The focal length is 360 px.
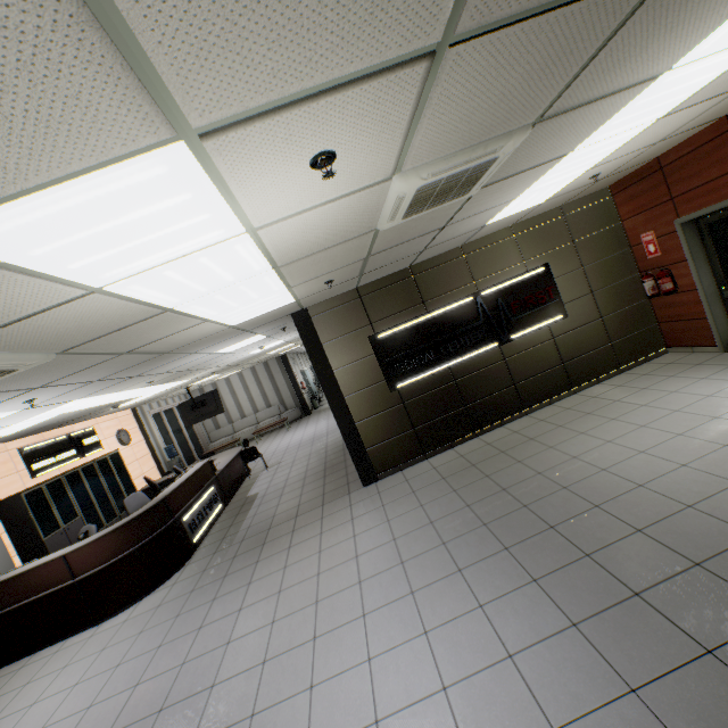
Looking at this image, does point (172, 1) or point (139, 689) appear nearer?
point (172, 1)

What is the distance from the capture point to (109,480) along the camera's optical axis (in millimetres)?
9516

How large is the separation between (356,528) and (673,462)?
380 cm

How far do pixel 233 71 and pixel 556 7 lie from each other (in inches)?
50.8

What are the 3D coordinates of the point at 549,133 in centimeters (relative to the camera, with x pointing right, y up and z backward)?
(140, 173, -273)

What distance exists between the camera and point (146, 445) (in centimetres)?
1264

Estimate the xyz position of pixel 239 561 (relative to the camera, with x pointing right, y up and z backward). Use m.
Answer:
(-1.91, -3.02, -5.57)

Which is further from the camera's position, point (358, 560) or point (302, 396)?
point (302, 396)

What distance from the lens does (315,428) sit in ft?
45.8

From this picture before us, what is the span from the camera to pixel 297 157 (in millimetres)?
1689

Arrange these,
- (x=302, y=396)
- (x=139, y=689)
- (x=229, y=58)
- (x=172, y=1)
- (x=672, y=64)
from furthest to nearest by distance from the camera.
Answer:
1. (x=302, y=396)
2. (x=139, y=689)
3. (x=672, y=64)
4. (x=229, y=58)
5. (x=172, y=1)

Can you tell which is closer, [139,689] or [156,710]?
[156,710]

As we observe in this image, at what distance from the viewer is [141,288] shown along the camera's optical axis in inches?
97.2

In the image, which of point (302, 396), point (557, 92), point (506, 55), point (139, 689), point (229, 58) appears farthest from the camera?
point (302, 396)

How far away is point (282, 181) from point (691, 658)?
348 cm

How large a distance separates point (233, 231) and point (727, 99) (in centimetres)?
538

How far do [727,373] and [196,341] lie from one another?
7566 millimetres

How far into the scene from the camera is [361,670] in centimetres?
287

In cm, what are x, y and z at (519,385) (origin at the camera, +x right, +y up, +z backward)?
(283, -38, -664)

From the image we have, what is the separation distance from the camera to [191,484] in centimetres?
751

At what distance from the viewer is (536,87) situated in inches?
76.7

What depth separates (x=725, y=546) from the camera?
266 centimetres

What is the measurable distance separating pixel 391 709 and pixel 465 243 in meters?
6.23
